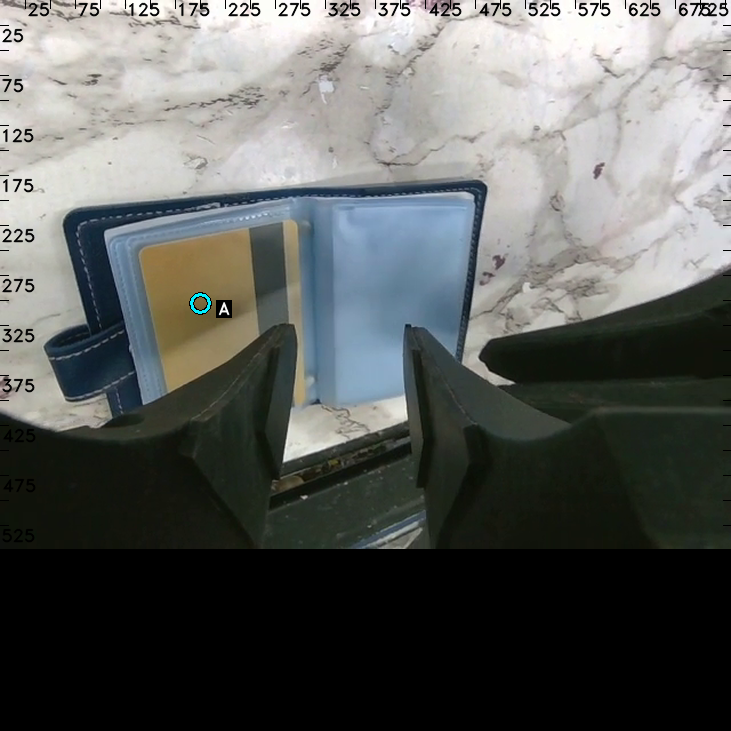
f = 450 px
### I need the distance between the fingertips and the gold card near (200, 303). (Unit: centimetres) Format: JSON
{"answer_cm": 5.2}

